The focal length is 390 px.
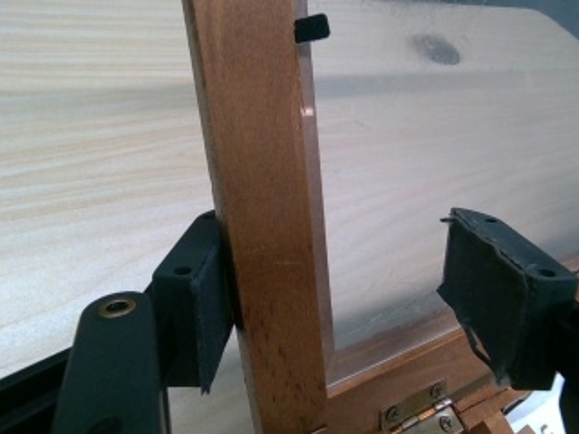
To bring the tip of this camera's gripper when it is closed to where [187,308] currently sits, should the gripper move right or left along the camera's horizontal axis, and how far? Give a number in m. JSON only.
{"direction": "left", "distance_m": 0.034}

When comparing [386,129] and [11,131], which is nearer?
[11,131]

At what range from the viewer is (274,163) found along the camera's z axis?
0.071 meters

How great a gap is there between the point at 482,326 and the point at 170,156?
174mm

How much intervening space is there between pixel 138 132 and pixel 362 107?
147 mm

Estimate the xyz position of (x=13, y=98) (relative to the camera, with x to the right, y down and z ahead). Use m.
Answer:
(-0.142, -0.061, 0.211)

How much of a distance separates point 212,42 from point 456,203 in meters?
0.205

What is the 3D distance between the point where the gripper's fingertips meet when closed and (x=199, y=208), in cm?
10.2

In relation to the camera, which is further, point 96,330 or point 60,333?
point 60,333

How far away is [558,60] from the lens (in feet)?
1.321

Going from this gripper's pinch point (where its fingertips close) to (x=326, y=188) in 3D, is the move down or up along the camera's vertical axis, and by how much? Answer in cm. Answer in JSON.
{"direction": "up", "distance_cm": 2.3}

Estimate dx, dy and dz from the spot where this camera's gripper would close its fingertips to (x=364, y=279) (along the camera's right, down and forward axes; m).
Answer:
(0.020, 0.023, 0.076)

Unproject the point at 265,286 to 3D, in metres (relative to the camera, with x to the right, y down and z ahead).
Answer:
(-0.004, 0.013, 0.074)

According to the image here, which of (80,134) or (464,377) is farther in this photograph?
(80,134)

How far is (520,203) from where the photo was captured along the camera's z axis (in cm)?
24.9

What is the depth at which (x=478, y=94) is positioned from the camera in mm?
321

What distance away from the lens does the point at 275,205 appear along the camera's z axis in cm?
7.2

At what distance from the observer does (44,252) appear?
0.165 meters

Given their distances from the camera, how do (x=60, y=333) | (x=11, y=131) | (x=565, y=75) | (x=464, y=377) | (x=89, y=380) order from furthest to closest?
(x=565, y=75) → (x=11, y=131) → (x=60, y=333) → (x=464, y=377) → (x=89, y=380)

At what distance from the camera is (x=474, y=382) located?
0.099 m

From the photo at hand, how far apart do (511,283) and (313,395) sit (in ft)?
0.151

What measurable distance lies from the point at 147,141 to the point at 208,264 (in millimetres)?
160

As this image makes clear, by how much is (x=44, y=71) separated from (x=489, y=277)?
9.87 inches

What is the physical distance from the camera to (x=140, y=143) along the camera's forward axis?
210 millimetres

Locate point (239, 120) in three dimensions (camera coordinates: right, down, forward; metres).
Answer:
(-0.008, -0.017, 0.068)

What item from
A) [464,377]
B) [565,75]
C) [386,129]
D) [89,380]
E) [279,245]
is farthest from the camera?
[565,75]

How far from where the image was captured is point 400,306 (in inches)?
7.23
